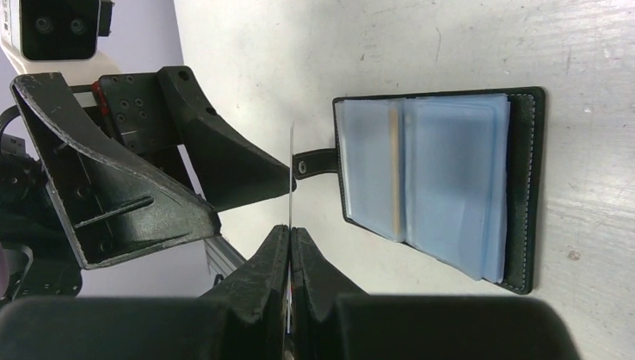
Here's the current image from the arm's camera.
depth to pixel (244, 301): 7.2 centimeters
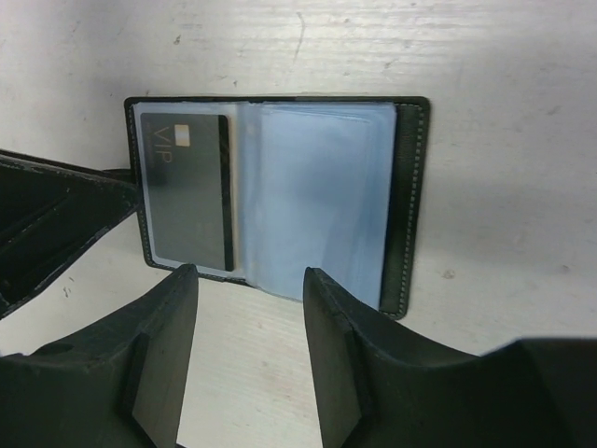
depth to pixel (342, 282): 19.7 centimeters
